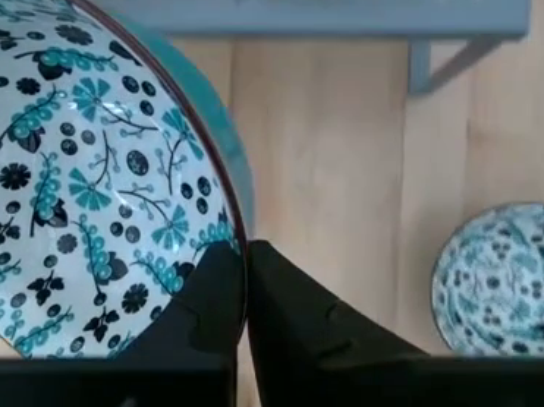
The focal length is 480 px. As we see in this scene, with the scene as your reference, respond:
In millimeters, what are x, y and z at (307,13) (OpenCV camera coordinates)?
(17, -93, 234)

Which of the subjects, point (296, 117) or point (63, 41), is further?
point (296, 117)

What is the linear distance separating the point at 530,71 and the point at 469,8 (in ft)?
0.610

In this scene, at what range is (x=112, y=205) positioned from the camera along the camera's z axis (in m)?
0.163

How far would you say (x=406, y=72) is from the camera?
0.388m

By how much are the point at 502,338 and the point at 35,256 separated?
1.095 feet

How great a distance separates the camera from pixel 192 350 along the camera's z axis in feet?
0.198

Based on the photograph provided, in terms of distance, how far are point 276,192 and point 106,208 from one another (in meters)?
0.232

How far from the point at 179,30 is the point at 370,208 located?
217mm

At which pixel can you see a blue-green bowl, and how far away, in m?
(57,157), 0.160 m

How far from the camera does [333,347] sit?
64mm

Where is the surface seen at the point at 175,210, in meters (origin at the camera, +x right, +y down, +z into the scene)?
(-0.032, 0.002, 0.153)

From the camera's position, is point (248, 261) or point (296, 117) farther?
point (296, 117)

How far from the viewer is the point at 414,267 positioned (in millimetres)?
388

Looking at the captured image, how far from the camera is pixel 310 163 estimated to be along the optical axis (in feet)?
1.270

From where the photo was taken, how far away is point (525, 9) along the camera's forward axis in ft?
0.769

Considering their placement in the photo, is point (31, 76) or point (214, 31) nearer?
point (31, 76)

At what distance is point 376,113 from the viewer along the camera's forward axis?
38.8 cm
